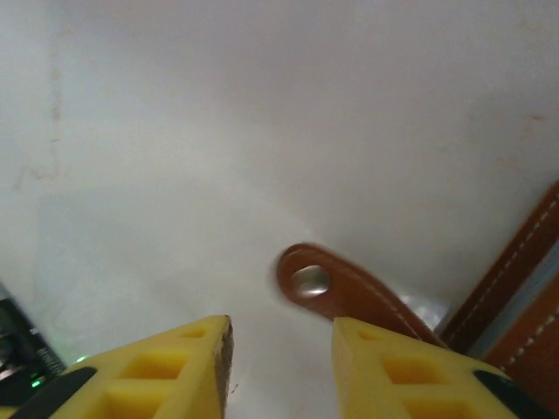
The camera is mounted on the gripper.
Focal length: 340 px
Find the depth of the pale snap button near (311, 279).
10.8 cm
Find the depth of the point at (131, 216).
18.6 cm
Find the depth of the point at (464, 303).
10.1 cm
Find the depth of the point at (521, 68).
8.4 cm
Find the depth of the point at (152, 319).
19.4 cm
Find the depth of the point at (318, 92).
11.4 cm
